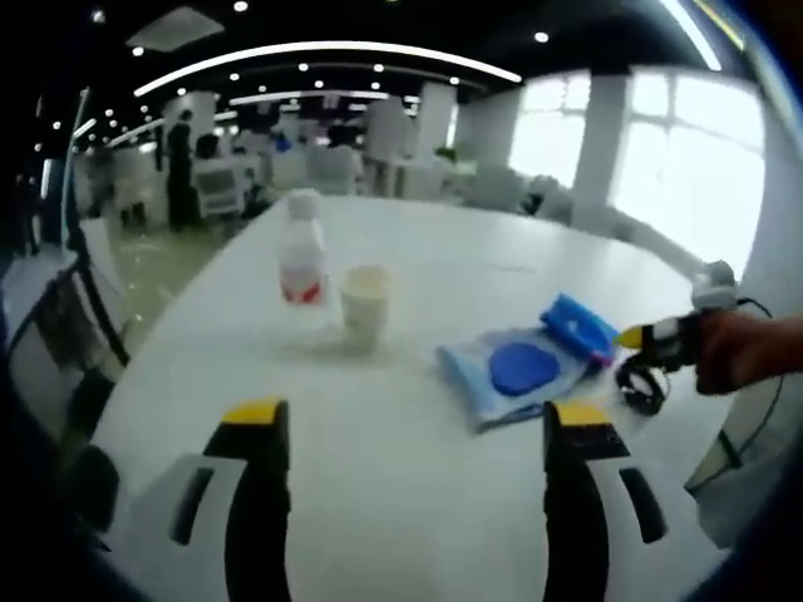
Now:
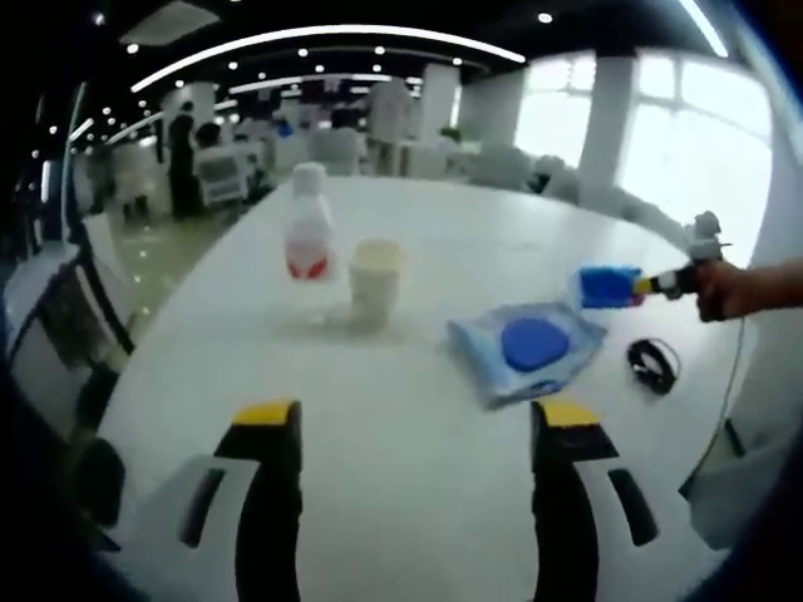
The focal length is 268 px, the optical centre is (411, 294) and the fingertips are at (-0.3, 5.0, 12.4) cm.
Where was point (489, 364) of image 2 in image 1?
[477, 389]
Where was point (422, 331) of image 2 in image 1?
[413, 350]
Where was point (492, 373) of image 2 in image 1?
[479, 398]
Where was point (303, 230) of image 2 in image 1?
[296, 255]
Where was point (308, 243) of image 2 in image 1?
[301, 269]
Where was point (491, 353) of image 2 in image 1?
[479, 378]
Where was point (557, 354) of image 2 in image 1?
[545, 378]
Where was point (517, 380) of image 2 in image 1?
[504, 404]
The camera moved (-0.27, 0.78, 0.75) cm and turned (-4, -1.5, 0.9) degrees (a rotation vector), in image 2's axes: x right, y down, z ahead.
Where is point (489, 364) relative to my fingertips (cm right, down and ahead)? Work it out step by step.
In image 1: (477, 389)
Lens distortion: small
Corrected for the turn = (477, 389) rotated by (4, 1.5, -0.9) degrees = (484, 368)
Shift in x = 484 − 489 = -5 px, too small to triangulate
Estimated depth ≈ 26.0 cm
Right of the camera ≈ 8.0 cm
Down from the camera ≈ 7.1 cm
Offset = (right, down, depth) − fingertips = (8.0, 7.1, 26.0) − (-0.3, 5.0, 12.4) = (8.3, 2.1, 13.6) cm
Between the fingers? no
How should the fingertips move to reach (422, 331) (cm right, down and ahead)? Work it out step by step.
In image 1: (413, 350)
Lens distortion: small
Corrected for the turn = (413, 350) rotated by (4, 1.5, -0.9) degrees = (421, 331)
Shift in x = 421 − 422 = -1 px, too small to triangulate
Estimated depth ≈ 30.9 cm
Right of the camera = (x − centre x) × depth ÷ focal length = (422 − 411) × 30.9 ÷ 268 = 1.3 cm
Down from the camera = (y − centre y) × depth ÷ focal length = (331 − 294) × 30.9 ÷ 268 = 4.3 cm
Offset = (right, down, depth) − fingertips = (1.3, 4.3, 30.9) − (-0.3, 5.0, 12.4) = (1.6, -0.7, 18.5) cm
Between the fingers? no
